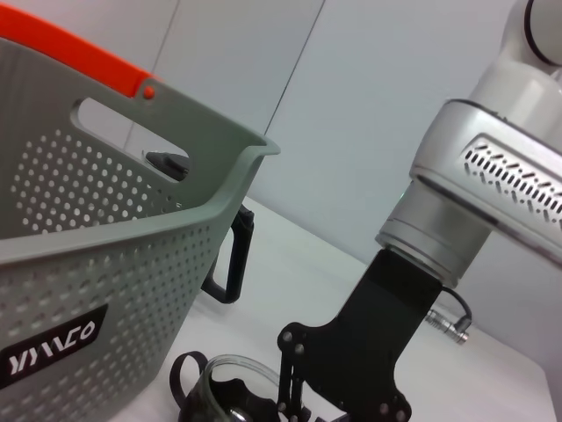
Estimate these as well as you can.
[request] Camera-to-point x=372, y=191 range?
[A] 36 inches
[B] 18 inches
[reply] A
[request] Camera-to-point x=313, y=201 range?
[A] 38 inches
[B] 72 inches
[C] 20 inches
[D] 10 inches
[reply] A
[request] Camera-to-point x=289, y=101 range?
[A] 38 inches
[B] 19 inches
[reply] A
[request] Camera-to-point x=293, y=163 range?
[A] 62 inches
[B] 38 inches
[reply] B
